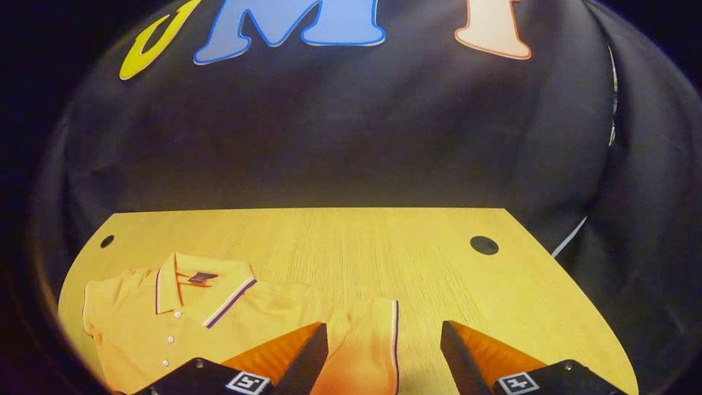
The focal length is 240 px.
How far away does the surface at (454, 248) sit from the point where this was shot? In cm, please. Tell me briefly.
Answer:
The depth of the surface at (454, 248) is 34.7 centimetres.
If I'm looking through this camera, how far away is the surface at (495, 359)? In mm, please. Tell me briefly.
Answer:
The depth of the surface at (495, 359) is 70 millimetres.
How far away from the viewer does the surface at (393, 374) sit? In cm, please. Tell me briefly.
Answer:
The depth of the surface at (393, 374) is 15.7 centimetres.
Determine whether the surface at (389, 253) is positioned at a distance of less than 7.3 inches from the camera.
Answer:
nope
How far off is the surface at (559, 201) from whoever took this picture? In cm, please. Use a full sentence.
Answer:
The distance from the camera to the surface at (559, 201) is 42.4 centimetres.
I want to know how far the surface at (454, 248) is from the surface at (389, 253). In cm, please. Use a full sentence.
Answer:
The vector from the surface at (454, 248) to the surface at (389, 253) has a length of 11.0 centimetres.
